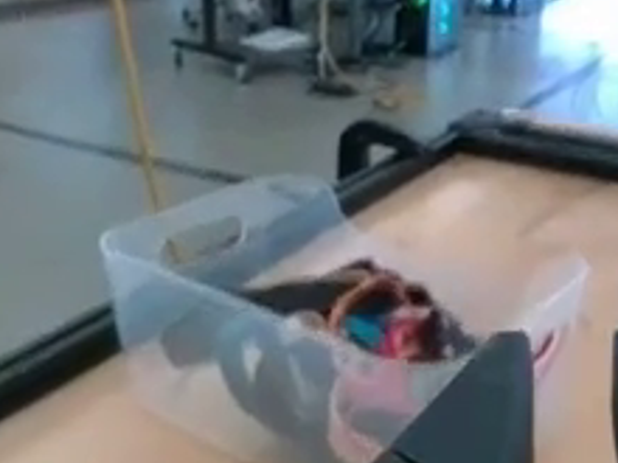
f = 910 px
Input: how far away is the point at (226, 79) from the point at (363, 335)
I need it in feet. Answer in a sentence.
Output: The 3D distance between the point at (363, 335) and the point at (226, 79) comes to 14.2 feet.
Input: Would you say the point at (282, 458) or the point at (226, 79) is farther from the camera? Answer in a sentence.
Output: Checking the point at (282, 458) against the point at (226, 79), the farther from the camera turns out to be the point at (226, 79).
Input: How big is the depth gap between the point at (330, 96) and the point at (186, 411) (feet)? Answer in a sentence.
Output: The depth gap between the point at (186, 411) and the farther point at (330, 96) is 12.8 feet.
Input: Does the camera see the point at (363, 335) at a greater distance than the point at (439, 4)? Yes or no?
Output: No.
Input: how far the point at (186, 411) from the point at (316, 49)
I need it in feet. Answer in a sentence.
Output: Going straight from the point at (186, 411) to the point at (316, 49) covers 14.9 feet.
Input: Camera distance of the point at (316, 49) (feet)? Answer in a sentence.
Output: Along the camera's viewing axis, the point at (316, 49) is 15.8 feet out.
